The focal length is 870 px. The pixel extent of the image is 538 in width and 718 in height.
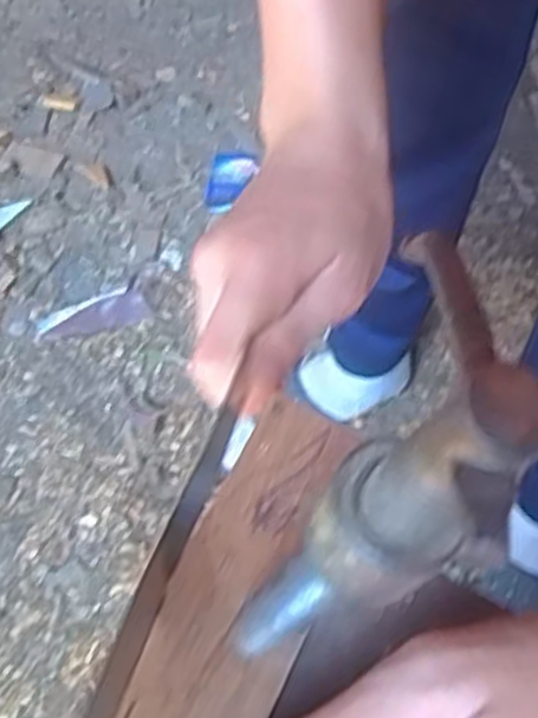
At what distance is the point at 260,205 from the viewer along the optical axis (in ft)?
1.125

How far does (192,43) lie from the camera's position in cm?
140.1

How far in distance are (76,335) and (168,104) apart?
0.424m

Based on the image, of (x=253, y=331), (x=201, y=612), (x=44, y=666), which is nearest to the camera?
(x=201, y=612)

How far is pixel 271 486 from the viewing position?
0.241 m

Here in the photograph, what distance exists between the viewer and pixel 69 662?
0.973m

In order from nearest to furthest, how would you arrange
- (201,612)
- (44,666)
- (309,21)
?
(201,612) → (309,21) → (44,666)

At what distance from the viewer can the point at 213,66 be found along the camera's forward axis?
4.474 ft

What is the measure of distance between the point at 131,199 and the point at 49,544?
50.7cm

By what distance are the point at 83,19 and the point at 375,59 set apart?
123.4cm

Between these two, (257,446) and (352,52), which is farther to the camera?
(352,52)

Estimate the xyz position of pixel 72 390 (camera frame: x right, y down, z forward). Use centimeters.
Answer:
(-25.2, 4.0, 111.0)

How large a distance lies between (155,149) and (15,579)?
2.121ft

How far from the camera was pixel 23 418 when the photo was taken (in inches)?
43.23

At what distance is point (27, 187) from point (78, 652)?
2.136 feet

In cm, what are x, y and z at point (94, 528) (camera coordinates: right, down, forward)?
(-20.5, 19.5, 102.9)

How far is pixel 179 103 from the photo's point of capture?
1.332 meters

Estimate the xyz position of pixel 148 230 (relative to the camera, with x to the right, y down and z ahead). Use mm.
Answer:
(-174, -186, 1231)

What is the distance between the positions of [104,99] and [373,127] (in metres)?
1.050

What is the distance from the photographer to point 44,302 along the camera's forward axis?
1.179 metres

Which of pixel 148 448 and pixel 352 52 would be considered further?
pixel 148 448

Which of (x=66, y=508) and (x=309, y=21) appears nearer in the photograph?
(x=309, y=21)

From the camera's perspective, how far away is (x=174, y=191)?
1.266m
